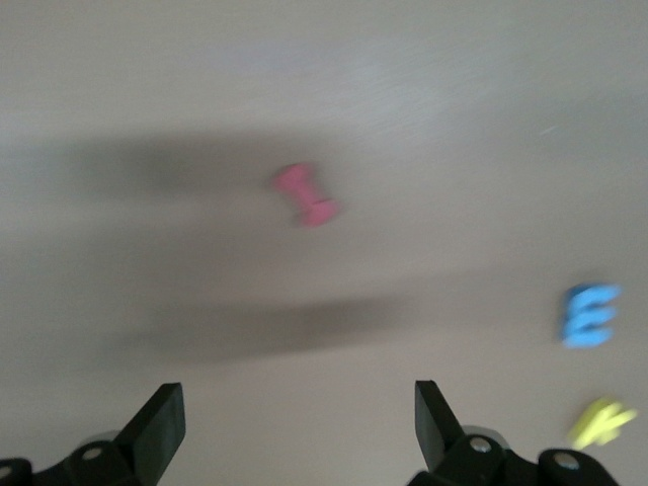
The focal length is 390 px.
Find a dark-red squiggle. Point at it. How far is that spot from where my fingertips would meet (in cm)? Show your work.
Where the fingertips would meet: at (300, 387), depth ≈ 16.4 cm
Dark-red squiggle: at (305, 193), depth ≈ 20.4 cm
Ahead = object depth - fingertip depth = 20.4 - 16.4 = 4.0 cm
Right of the fingertips ≈ 0.0 cm
Down from the fingertips ≈ -8.6 cm
Total distance = sqrt(ahead^2 + right^2 + down^2) = sqrt(4.0^2 + 0.0^2 + (-8.6)^2) = 9.5 cm
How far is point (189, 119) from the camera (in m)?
0.19
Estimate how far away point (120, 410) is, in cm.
23.0
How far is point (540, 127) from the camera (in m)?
0.20
